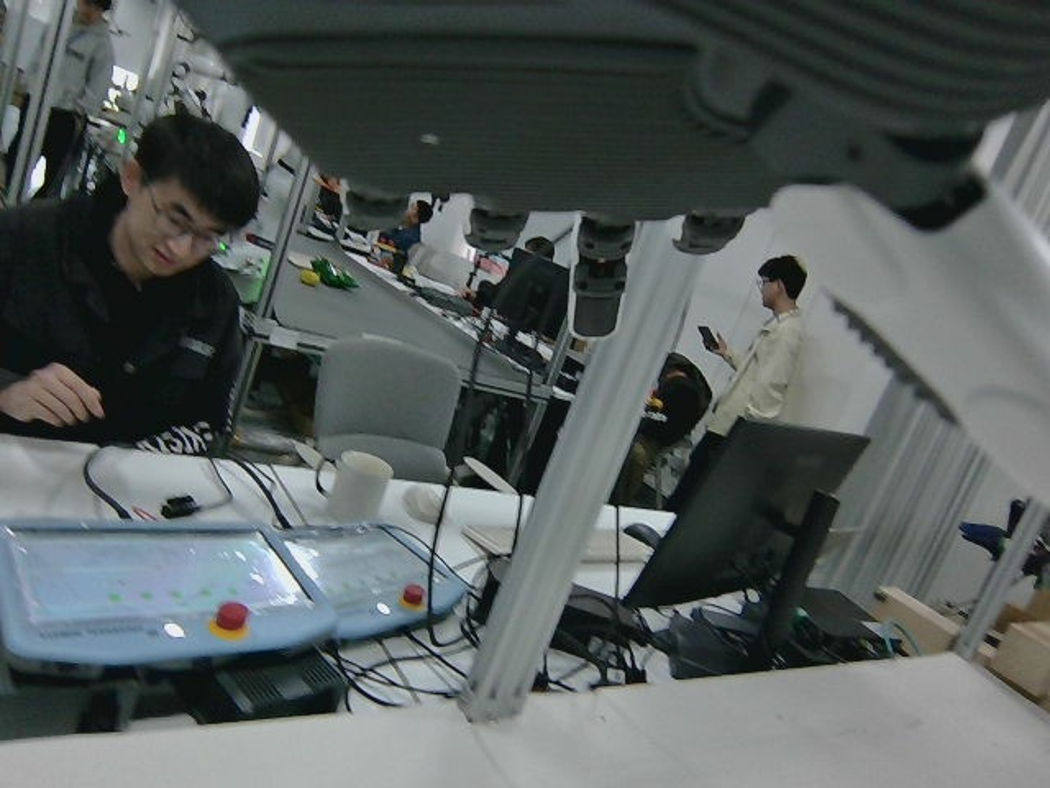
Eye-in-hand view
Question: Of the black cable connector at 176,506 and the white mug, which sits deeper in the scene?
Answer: The white mug.

